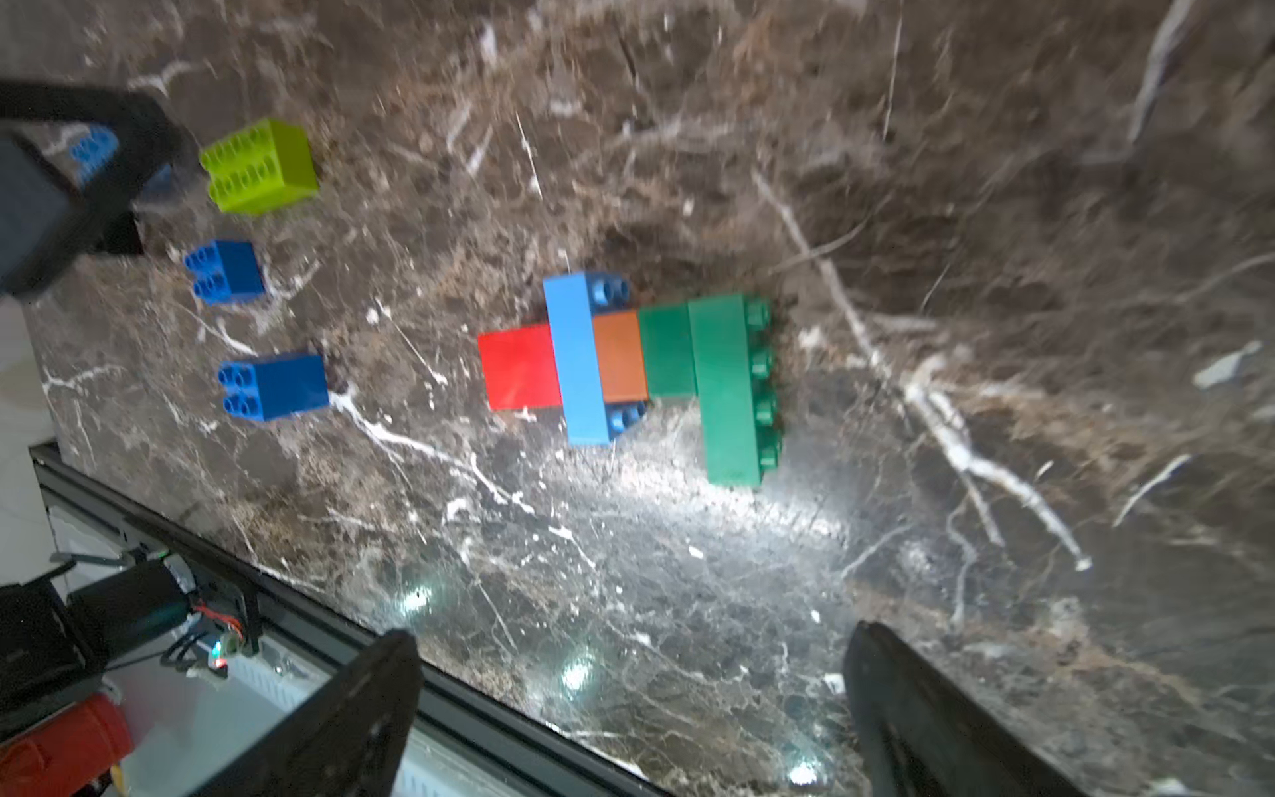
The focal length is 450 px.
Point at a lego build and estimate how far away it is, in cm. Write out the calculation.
Pixel: (622, 359)
Edges: (480, 352), (774, 396)
Size in pixels = sqrt((774 - 480)^2 + (396 - 352)^2) = 297 px
Physical size: about 12.4 cm
Distance = focal length * physical size / size in pixels = 450 * 12.4 / 297 = 18.8 cm
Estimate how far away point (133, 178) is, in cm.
15.1
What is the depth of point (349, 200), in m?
0.250
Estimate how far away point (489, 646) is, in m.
0.283
